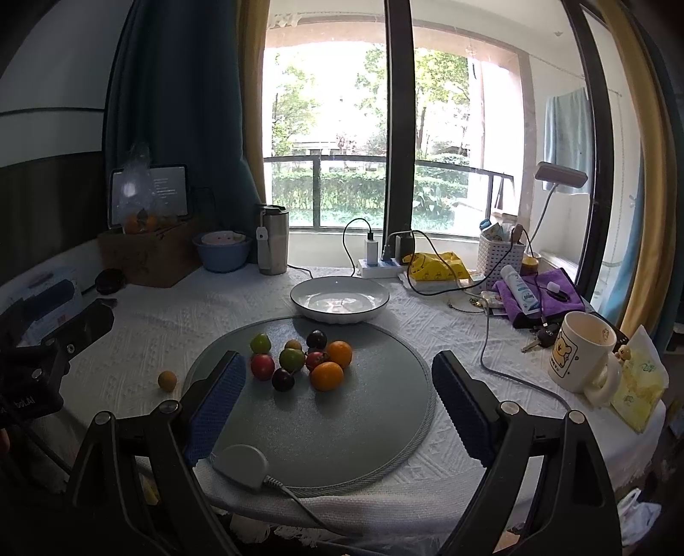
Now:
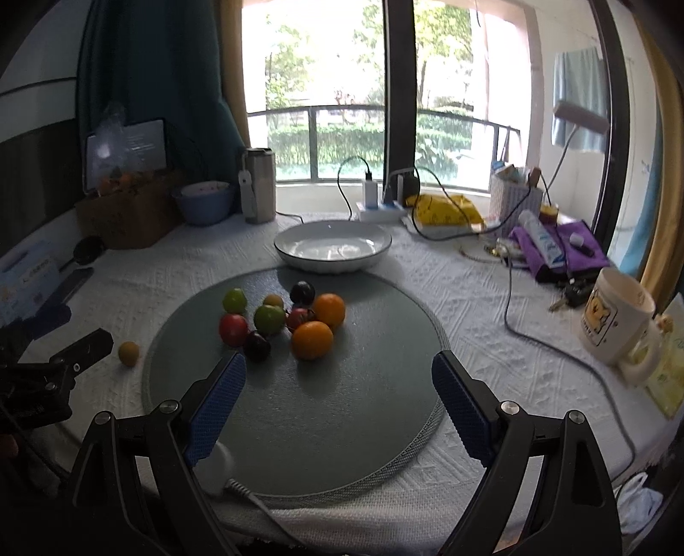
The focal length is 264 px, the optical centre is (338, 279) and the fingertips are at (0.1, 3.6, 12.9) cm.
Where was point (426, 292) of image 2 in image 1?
[417, 340]
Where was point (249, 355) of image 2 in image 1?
[277, 386]
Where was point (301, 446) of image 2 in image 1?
[320, 452]
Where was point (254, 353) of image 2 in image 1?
[280, 384]
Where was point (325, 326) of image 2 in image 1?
[338, 366]
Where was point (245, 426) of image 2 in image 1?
[276, 438]
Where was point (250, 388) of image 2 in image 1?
[277, 410]
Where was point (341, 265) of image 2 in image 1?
[347, 317]
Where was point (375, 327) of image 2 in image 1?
[375, 368]
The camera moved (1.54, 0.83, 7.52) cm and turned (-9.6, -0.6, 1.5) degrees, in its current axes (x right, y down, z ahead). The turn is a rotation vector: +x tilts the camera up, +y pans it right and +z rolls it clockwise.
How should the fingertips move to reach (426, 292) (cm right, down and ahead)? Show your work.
Same point in image 1: (417, 340)
Lens distortion: small
Corrected for the turn = (417, 340) rotated by (9.6, 0.6, -1.5) degrees = (419, 293)
Parallax in x = 419 - 426 = -7 px, too small to triangulate
Estimated depth ~ 31.8 cm
Right of the camera ~ 11.1 cm
Down from the camera ~ 1.6 cm
Offset = (right, down, depth) - fingertips = (11.1, 1.6, 31.8) - (0.1, 3.6, 12.9) = (11.0, -2.0, 18.9) cm
Between the fingers? no
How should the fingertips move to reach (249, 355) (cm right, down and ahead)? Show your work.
Same point in image 1: (277, 386)
Lens distortion: small
Corrected for the turn = (277, 386) rotated by (9.6, 0.6, -1.5) degrees = (285, 339)
Parallax in x = 285 - 249 = 36 px
Pixels from centre = 285 - 338 = -53 px
Depth = (focal length * move right - pixels from centre * move ahead) / parallax = (264 * 1.54 - (-53) * 7.52) / 36 = (406.56 - (-398.56)) / 36 = 805.12 / 36 = 22.4 cm
Right of the camera ~ -8.1 cm
Down from the camera ~ 6.9 cm
Offset = (right, down, depth) - fingertips = (-8.1, 6.9, 22.4) - (0.1, 3.6, 12.9) = (-8.2, 3.3, 9.5) cm
Between the fingers? no
